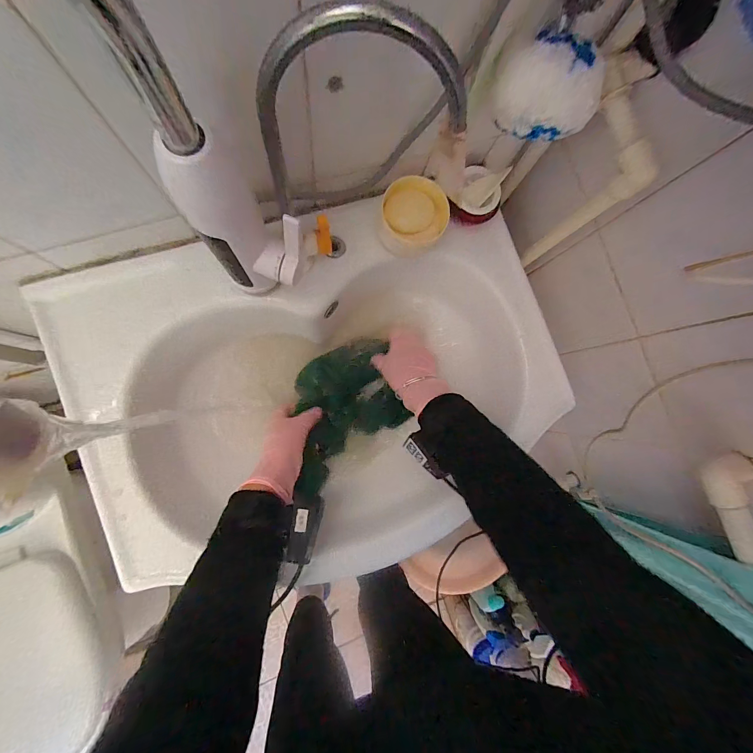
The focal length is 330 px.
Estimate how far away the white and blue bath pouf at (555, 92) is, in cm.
28.0
